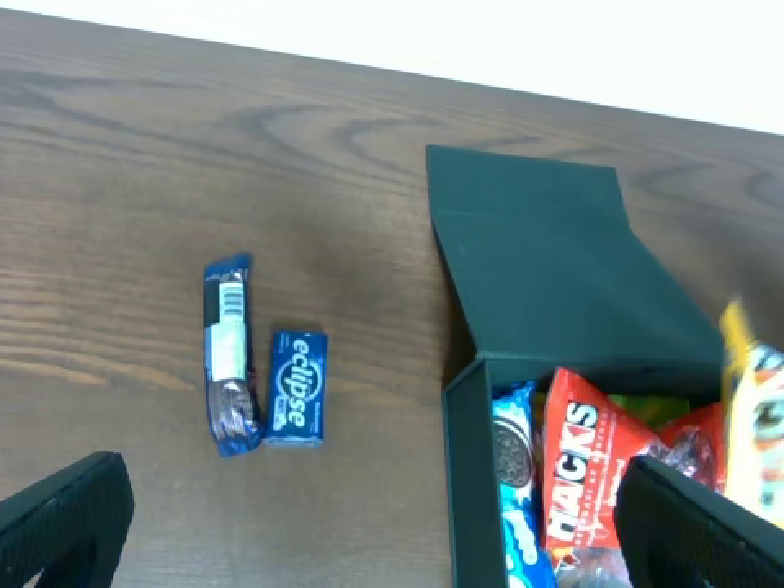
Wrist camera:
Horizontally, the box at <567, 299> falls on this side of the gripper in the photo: right
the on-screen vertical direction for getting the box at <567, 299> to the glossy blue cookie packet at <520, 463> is down
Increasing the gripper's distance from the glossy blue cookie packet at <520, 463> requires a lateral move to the left.
